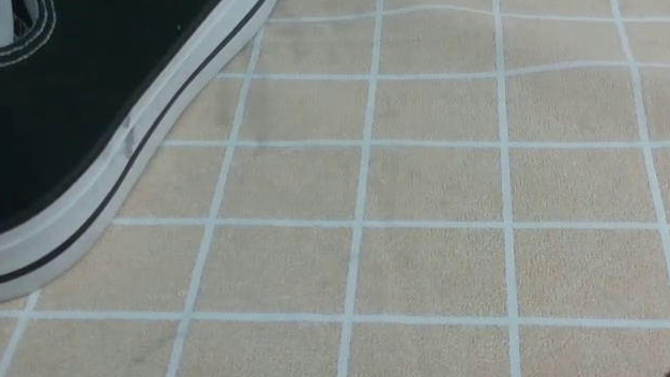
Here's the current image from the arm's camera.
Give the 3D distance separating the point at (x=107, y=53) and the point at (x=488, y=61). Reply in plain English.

The distance is about 141 mm.

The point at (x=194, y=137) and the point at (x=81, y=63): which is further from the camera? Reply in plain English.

The point at (x=194, y=137) is more distant.

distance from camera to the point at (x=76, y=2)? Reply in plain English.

Roughly 312 mm.

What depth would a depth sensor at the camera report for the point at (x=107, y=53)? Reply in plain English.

The camera is 311 mm from the point at (x=107, y=53).

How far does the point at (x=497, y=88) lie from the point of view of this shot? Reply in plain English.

Close to 352 mm.

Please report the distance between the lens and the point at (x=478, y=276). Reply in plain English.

About 285 mm.

